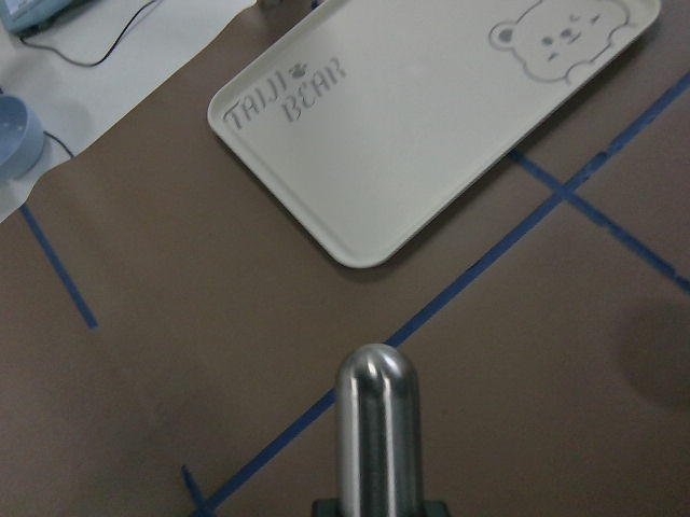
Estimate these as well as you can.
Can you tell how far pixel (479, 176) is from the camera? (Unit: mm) 429mm.
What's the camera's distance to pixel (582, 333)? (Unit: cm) 37.4cm.
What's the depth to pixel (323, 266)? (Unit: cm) 44.4cm.
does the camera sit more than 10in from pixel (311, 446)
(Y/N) Y.
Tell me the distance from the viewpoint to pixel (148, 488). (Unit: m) 0.422m.
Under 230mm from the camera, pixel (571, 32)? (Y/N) N.
